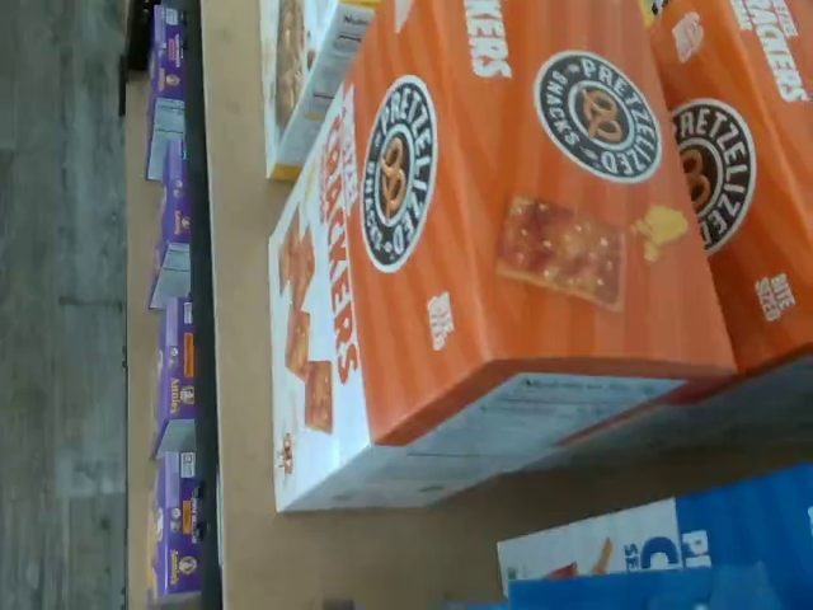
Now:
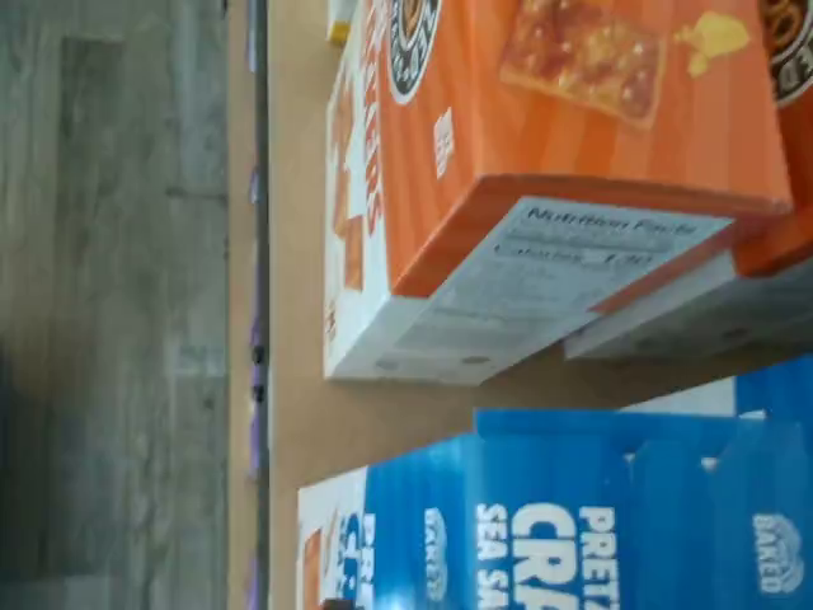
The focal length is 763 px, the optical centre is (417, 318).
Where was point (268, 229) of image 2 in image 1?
[214, 362]
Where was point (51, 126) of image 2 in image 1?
out of view
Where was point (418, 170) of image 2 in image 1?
[408, 337]
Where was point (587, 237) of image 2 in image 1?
[564, 396]
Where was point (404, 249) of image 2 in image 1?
[390, 405]
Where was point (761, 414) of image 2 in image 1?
[705, 536]
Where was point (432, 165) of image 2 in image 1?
[426, 337]
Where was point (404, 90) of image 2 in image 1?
[386, 261]
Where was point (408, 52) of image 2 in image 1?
[389, 228]
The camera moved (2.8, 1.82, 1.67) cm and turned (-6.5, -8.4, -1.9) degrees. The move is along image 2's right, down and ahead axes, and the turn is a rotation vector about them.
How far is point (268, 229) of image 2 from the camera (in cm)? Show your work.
In image 1: (214, 362)
Lens distortion: small
Corrected for the turn = (214, 362) rotated by (6.5, 8.4, 1.9) degrees = (330, 270)
Shift in x = 330 - 268 = 62 px
Pixels from centre = 330 - 417 = -87 px
Depth = (focal length · move right - pixels from centre · move ahead) / shift = (763 · 2.8 - (-87) · 1.67) / 62 = (2136.4 - (-145.29)) / 62 = 2281.69 / 62 = 36.8 cm
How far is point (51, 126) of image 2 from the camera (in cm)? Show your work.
In image 1: out of view, so can't triangulate
Depth by eye ≈ 107.9 cm
